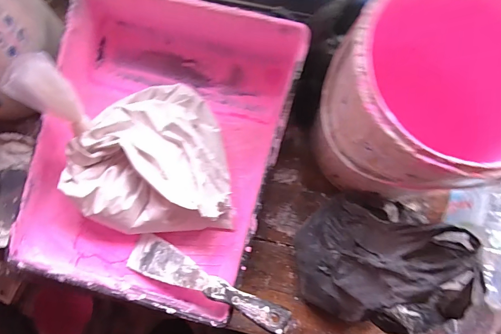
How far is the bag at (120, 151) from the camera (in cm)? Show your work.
Endpoints: (0, 87), (221, 138)
Physical size ≈ 24.4 cm
Apparent size = √((221 - 0)² + (138 - 87)²) = 227 px
Focal length ≈ 340 px
Depth = focal length × physical size / apparent size = 340 × 24.4 / 227 = 36.5 cm
